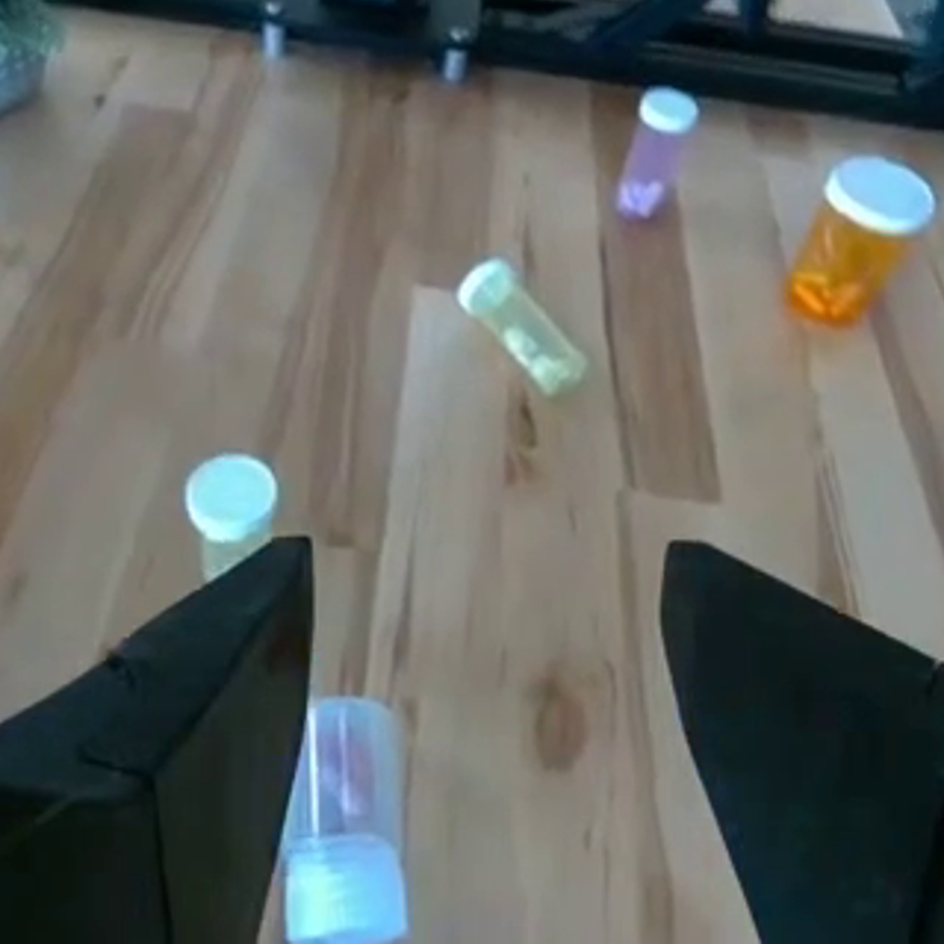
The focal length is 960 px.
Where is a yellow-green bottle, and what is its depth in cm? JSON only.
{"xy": [494, 296], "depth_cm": 41.9}
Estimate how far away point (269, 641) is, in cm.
8.1
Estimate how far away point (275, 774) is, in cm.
8.6
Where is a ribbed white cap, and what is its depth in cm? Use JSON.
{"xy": [343, 886], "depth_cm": 25.2}
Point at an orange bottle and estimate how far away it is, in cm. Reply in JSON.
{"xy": [880, 202], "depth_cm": 41.5}
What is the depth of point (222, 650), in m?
0.076
